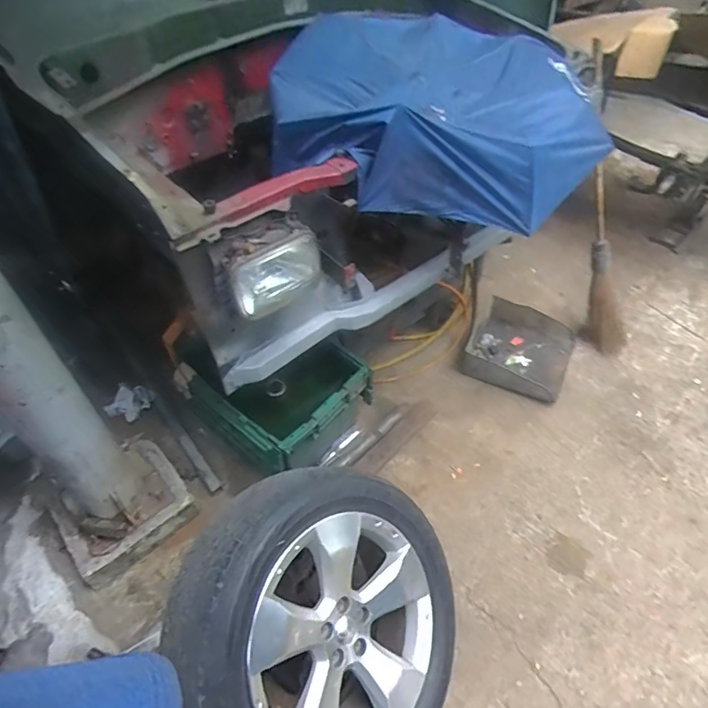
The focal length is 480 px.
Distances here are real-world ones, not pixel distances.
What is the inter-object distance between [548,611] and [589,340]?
1137 mm

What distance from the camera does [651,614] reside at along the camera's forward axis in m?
1.376

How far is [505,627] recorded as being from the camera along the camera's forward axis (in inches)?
53.00

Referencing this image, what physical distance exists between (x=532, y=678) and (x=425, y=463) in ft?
2.175

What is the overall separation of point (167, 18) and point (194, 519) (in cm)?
149.6

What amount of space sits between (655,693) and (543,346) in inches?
49.08

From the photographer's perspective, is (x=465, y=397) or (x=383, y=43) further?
(x=465, y=397)

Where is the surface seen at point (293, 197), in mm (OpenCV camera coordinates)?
(-124, -321, 992)

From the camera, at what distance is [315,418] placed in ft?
4.784

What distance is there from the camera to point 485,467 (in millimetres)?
1691

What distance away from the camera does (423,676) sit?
1.081 meters

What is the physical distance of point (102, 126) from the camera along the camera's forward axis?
140.3 cm

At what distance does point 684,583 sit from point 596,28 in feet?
7.556

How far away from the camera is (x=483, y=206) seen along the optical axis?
108.3cm

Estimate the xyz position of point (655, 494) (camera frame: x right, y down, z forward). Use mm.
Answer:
(1012, 472, 1625)

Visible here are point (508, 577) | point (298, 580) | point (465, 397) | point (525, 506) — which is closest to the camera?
point (298, 580)

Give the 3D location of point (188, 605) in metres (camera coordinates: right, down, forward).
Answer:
(-0.290, 0.442, 0.848)

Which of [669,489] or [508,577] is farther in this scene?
[669,489]

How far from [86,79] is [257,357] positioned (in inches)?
33.77

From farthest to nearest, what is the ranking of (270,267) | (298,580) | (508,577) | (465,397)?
(465,397), (508,577), (298,580), (270,267)

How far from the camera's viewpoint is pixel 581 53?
2.272 meters

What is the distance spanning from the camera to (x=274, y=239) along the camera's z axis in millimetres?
954
